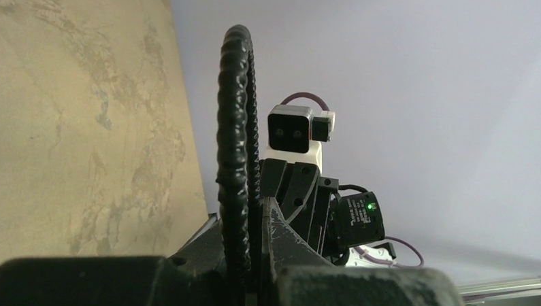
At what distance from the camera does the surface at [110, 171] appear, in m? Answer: 0.398 m.
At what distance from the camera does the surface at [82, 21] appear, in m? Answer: 0.386 m.
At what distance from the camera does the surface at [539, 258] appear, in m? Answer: 0.732 m.
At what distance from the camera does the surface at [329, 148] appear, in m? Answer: 0.759 m.
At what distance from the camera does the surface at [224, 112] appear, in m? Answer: 0.070 m.
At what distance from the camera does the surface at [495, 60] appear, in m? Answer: 0.696 m.
